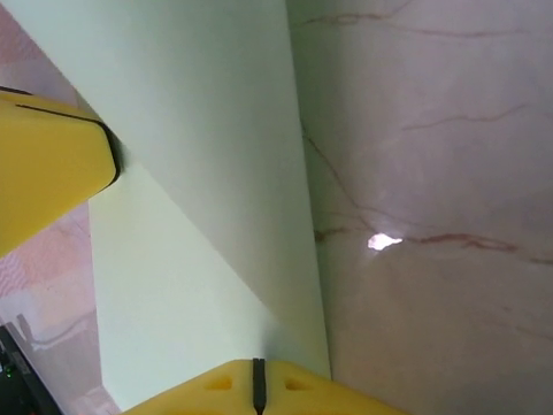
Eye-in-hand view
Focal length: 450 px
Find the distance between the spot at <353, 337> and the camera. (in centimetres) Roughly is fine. 7 centimetres, roughly.
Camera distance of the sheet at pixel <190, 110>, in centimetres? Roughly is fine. The sheet at pixel <190, 110> sits about 8 centimetres away.
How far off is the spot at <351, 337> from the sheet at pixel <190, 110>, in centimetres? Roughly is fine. The distance is about 5 centimetres.
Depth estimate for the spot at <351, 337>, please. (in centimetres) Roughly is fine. Looks like 7 centimetres.
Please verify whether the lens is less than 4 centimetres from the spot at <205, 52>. No
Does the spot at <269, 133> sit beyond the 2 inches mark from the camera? Yes
